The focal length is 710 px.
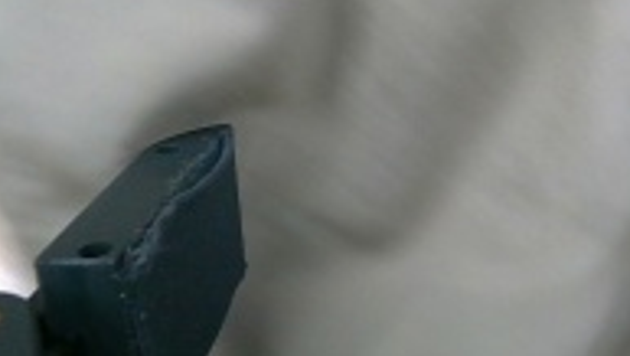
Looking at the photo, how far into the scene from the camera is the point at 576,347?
0.119 m

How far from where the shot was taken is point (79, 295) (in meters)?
0.074

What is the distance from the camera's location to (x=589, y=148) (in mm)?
130

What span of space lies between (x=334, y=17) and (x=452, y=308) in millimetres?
59

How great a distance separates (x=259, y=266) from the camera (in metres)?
0.117

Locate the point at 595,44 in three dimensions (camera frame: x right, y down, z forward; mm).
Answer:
(56, -27, 136)

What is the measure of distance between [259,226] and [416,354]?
3.4cm

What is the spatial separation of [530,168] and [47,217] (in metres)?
0.083

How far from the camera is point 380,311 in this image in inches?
4.74

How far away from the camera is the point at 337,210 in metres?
0.124

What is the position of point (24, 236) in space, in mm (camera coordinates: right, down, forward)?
(-46, 10, 121)

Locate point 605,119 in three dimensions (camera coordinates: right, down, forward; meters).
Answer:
(0.056, -0.011, 0.131)

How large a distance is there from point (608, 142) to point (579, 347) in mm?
40

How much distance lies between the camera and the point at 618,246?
0.414 ft

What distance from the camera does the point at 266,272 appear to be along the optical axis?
11.7 cm

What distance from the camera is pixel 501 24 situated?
13.7cm
